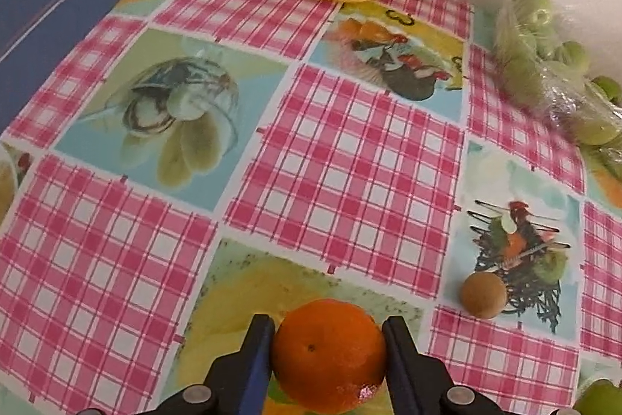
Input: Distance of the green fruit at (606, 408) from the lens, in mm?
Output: 119
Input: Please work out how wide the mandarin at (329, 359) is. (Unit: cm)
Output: 3
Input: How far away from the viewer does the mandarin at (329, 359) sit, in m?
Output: 0.10
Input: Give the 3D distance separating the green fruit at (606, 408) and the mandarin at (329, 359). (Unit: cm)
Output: 14
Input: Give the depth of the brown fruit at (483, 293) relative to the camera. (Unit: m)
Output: 0.18
